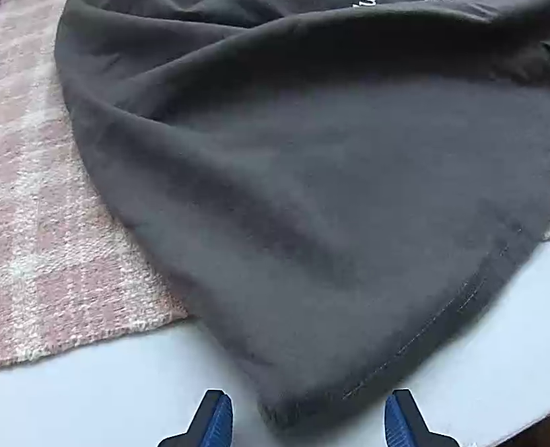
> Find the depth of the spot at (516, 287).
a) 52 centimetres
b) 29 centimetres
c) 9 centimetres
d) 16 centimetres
d
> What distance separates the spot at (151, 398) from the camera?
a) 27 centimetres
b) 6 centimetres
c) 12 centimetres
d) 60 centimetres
c
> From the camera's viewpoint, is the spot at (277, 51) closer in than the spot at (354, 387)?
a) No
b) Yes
a
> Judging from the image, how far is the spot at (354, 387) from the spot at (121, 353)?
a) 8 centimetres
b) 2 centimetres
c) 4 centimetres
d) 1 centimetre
a
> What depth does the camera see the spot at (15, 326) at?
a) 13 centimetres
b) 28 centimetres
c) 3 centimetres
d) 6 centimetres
a
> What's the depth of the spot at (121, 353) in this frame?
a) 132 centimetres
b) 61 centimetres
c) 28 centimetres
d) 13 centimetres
d
